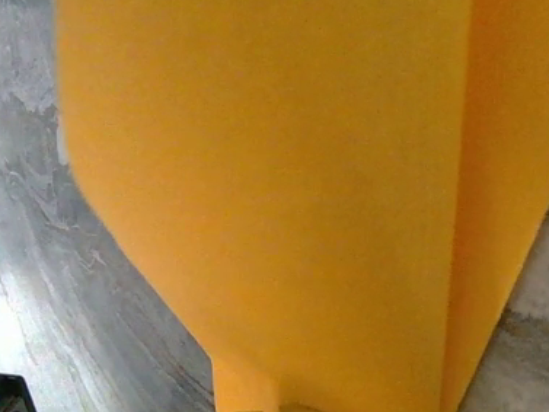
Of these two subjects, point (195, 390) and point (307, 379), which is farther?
point (195, 390)

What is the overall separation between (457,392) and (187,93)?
6.6cm

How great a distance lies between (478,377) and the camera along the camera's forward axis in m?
0.067

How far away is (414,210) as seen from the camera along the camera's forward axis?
0.067 metres

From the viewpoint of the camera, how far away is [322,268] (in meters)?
0.082

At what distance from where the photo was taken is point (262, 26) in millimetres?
81

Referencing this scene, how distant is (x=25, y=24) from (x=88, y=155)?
0.071m

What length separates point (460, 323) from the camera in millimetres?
67

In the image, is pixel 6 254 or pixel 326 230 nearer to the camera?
pixel 326 230

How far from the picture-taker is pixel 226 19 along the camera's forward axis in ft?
0.286

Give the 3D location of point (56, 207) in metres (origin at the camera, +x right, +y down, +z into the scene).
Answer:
(-0.079, 0.001, 0.205)

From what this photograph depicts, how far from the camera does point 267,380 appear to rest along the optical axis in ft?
0.327

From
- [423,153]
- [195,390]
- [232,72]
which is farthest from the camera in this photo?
[195,390]

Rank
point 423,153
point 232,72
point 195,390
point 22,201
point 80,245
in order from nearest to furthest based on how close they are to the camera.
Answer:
point 423,153, point 232,72, point 195,390, point 80,245, point 22,201

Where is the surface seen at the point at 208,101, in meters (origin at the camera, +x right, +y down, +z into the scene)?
(-0.011, -0.018, 0.096)

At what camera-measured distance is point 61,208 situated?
0.198 metres

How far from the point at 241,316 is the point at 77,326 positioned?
0.132 metres

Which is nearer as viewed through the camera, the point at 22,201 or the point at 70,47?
the point at 70,47

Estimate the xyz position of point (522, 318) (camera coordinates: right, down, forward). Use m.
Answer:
(0.027, 0.012, 0.061)

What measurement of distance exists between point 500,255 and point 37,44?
0.560 feet

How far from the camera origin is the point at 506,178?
59 millimetres

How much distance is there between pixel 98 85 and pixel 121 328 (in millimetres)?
74

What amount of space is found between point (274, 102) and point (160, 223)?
5.0 centimetres
